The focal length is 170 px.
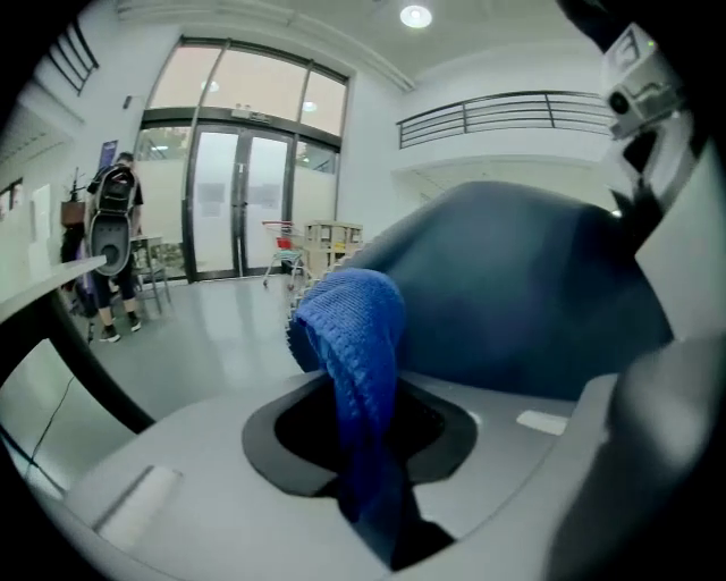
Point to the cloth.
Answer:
(352,323)

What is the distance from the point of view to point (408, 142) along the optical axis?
3.064 meters

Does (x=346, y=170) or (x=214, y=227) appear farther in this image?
(x=346, y=170)

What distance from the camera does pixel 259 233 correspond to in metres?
2.571

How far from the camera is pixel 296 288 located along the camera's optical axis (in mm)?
2302

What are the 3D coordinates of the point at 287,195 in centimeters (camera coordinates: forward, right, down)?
(265.4, -126.4, -162.3)

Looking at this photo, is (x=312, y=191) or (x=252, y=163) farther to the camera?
(x=312, y=191)

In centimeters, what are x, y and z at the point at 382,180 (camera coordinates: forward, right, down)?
(336.4, 50.9, -235.0)

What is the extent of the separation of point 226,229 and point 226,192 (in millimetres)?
594

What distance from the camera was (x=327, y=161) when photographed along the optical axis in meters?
2.915

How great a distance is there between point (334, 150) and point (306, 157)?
2.079 ft

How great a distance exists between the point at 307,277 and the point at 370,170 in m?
2.669

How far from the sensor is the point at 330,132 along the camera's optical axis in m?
2.699

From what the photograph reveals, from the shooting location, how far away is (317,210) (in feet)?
10.142

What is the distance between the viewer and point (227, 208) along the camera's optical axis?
2.132 metres

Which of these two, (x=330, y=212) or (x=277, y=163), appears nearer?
(x=277, y=163)

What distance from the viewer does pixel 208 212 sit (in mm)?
1966

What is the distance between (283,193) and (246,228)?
2.853 ft
